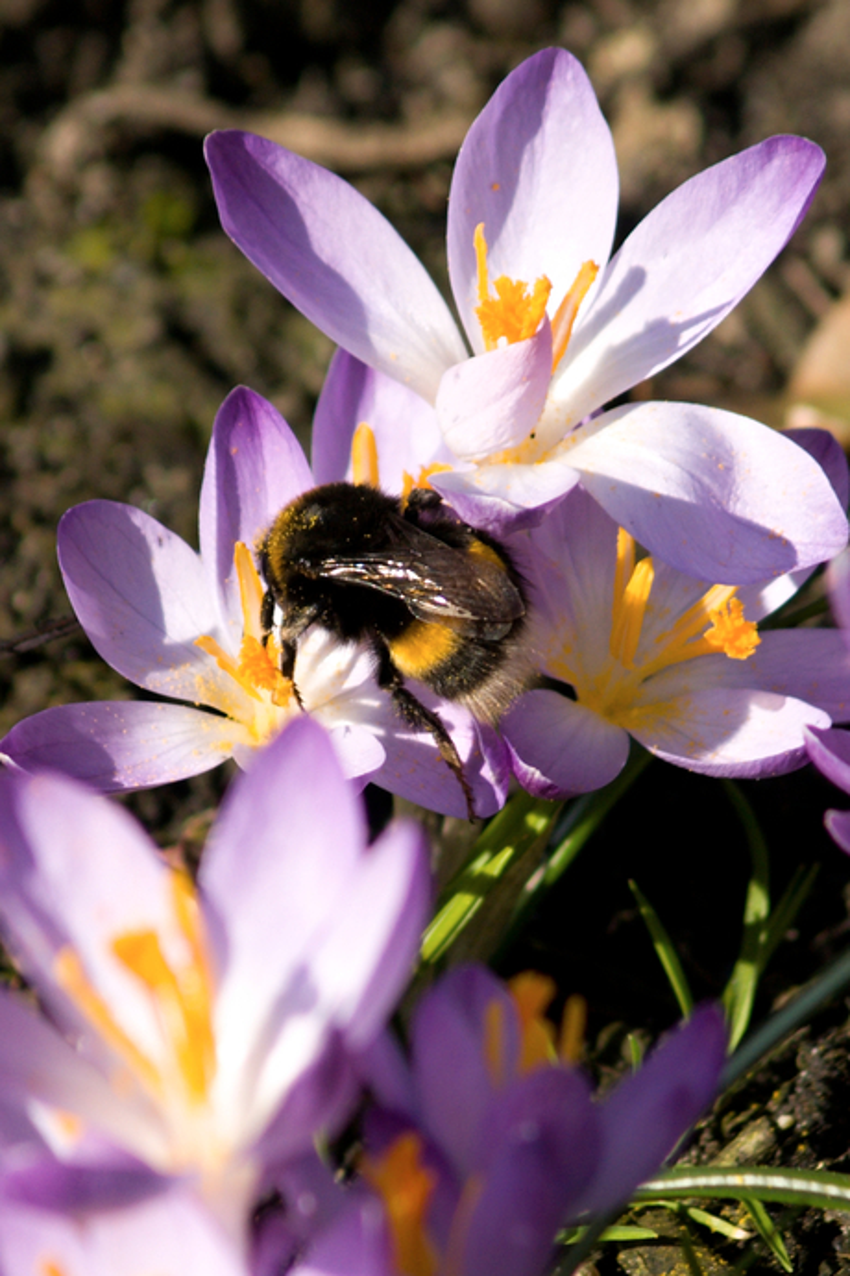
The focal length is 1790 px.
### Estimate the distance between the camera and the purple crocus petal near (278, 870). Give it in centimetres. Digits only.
10.9

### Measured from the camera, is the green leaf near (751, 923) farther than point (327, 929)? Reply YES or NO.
YES.

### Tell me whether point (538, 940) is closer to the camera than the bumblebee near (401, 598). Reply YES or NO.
NO.

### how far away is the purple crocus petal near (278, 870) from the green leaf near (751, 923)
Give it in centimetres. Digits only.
5.1

